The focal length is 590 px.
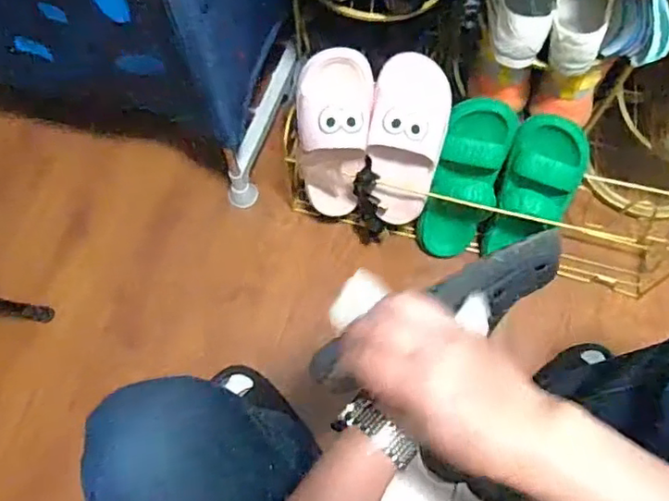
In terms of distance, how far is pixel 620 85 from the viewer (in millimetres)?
907

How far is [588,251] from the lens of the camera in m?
0.987

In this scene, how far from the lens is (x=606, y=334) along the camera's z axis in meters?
0.973

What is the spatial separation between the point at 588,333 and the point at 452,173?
0.377 metres

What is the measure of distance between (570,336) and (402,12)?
23.38 inches

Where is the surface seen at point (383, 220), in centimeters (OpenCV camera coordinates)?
(7.8, -4.7, 92.4)

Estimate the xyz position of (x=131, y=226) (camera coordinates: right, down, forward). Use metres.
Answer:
(-0.344, -0.042, 1.019)

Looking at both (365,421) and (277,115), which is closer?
(365,421)

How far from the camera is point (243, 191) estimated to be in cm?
99.4

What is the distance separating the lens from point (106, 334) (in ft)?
3.177

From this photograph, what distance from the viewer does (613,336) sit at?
3.201 ft

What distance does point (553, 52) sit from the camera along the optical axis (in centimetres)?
73.0

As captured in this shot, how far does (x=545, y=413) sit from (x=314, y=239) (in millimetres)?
695

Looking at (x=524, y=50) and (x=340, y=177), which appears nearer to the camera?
(x=524, y=50)

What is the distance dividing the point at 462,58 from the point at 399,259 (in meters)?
0.342

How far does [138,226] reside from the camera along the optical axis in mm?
1020

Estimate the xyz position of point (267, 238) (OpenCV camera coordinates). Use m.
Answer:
(-0.115, -0.020, 1.032)

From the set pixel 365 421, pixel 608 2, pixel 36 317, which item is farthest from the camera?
pixel 36 317

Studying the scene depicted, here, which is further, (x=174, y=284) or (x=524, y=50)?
(x=174, y=284)

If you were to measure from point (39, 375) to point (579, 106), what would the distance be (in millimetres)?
905

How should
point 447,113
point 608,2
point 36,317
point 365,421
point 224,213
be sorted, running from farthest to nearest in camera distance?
point 224,213
point 36,317
point 447,113
point 608,2
point 365,421

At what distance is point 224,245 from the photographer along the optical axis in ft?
3.372

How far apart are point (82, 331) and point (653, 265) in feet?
3.058
